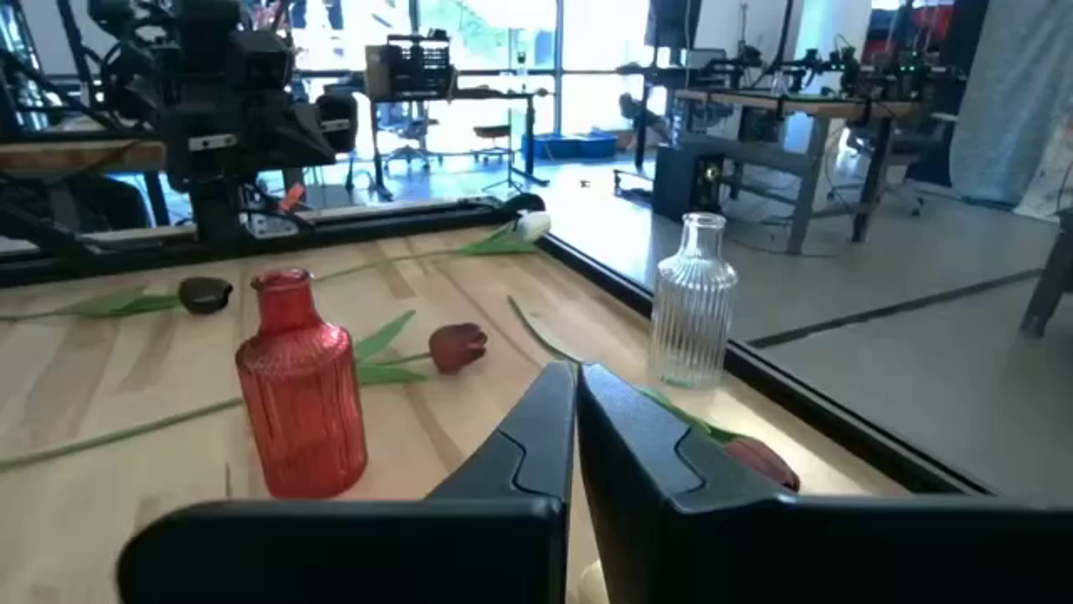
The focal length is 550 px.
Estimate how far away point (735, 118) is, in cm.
386.3
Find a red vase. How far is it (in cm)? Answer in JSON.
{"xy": [295, 359], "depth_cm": 27.5}
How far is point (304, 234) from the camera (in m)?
0.698
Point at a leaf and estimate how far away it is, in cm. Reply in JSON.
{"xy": [381, 338], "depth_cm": 44.1}
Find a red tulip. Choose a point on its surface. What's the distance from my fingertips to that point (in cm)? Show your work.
Where the fingertips would meet: pixel (585, 389), depth ≈ 10.9 cm
Red tulip: pixel (456, 341), depth ≈ 41.7 cm
Ahead = object depth - fingertip depth = 41.7 - 10.9 = 30.8 cm
Right of the fingertips ≈ -6.9 cm
Down from the fingertips ≈ 1.6 cm
Straight-line distance = √(ahead² + right² + down²) = √(30.8² + (-6.9)² + 1.6²) = 31.6 cm
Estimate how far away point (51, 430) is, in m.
0.358
